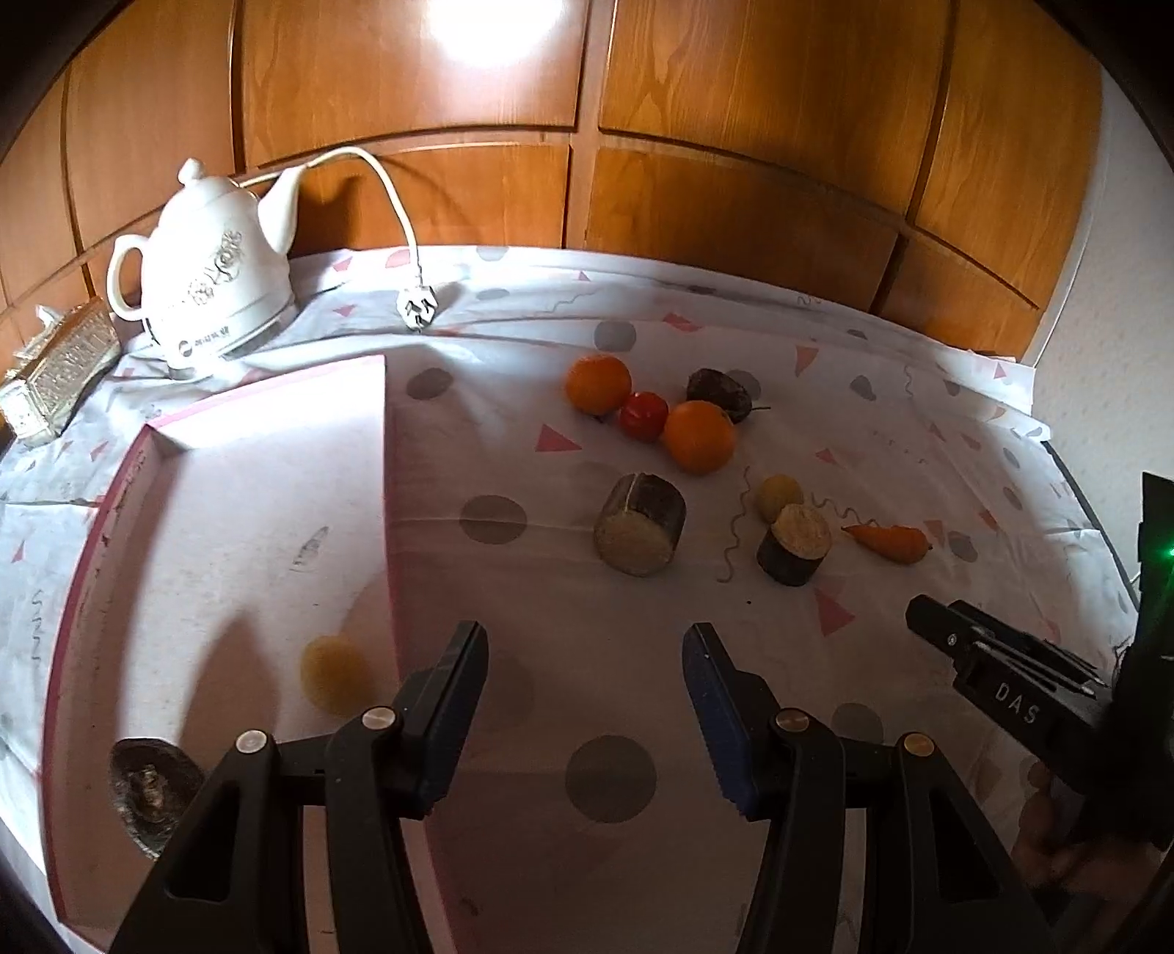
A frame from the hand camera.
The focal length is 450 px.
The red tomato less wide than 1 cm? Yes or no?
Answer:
no
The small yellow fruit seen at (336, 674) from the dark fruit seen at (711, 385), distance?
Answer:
25.4 cm
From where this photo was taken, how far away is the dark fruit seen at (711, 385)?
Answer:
26.9 cm
